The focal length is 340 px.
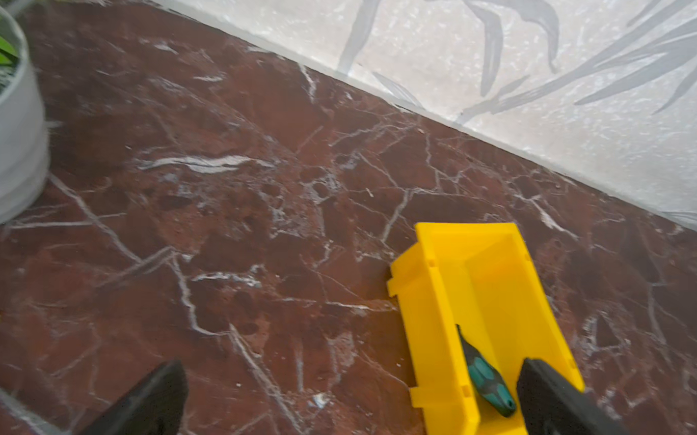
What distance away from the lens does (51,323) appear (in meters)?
0.248

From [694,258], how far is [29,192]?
0.912 meters

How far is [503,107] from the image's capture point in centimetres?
51.8

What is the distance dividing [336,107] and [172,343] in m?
0.305

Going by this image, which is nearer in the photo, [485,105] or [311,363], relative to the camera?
[311,363]

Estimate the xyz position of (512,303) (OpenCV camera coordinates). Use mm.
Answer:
(162, 78, 345)

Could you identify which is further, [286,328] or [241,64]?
[241,64]

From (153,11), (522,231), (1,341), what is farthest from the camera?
(522,231)

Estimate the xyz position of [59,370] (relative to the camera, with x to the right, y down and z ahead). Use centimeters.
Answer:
(-19.4, 9.5, 24.0)

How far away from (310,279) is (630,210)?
1.930 feet

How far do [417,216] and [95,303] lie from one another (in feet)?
1.032

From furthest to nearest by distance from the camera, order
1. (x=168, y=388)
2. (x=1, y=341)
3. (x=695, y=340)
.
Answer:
(x=695, y=340) → (x=1, y=341) → (x=168, y=388)

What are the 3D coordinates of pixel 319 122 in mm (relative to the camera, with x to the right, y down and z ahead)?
(-35, -112, 417)

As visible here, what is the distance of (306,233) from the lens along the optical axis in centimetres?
34.9

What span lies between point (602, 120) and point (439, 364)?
0.471 meters

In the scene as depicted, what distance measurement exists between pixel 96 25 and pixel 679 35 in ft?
2.265

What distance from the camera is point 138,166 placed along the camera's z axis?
31.5 centimetres

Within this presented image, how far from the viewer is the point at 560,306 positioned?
432 millimetres

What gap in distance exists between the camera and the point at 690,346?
490 millimetres

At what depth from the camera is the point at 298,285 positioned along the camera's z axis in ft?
1.062

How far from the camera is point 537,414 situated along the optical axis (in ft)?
0.298

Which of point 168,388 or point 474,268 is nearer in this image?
point 168,388

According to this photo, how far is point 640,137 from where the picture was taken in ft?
1.750
